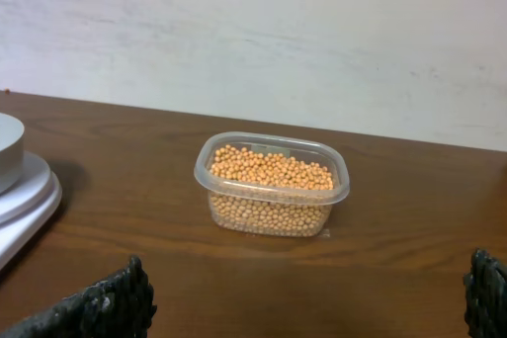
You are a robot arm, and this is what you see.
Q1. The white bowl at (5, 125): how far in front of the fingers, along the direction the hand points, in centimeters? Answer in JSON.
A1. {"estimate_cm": 22.5}

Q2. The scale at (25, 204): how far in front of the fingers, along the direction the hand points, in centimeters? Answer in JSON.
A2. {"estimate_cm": 17.5}

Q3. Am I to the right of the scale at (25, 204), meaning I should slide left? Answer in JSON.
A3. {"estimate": true}

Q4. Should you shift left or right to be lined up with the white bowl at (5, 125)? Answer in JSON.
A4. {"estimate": "left"}

